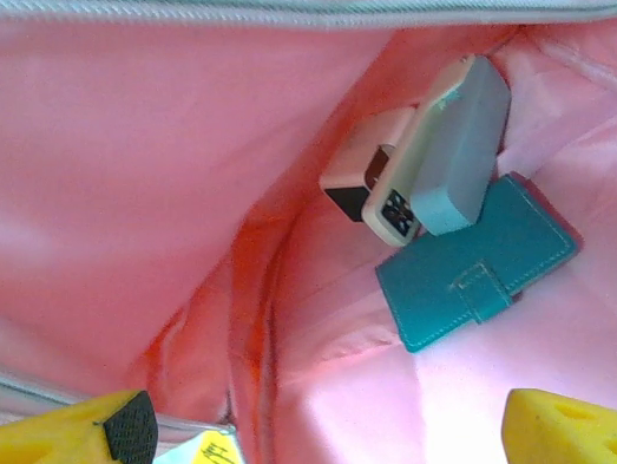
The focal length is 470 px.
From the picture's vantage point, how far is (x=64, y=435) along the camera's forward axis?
0.239 feet

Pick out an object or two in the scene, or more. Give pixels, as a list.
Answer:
- teal wallet [479, 268]

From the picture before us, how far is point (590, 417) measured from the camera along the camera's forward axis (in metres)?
0.075

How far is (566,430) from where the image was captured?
2.85 inches

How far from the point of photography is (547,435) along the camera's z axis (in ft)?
0.256

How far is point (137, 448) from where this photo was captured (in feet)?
0.308

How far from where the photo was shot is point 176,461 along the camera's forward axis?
421 mm

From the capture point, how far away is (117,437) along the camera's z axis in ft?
0.276
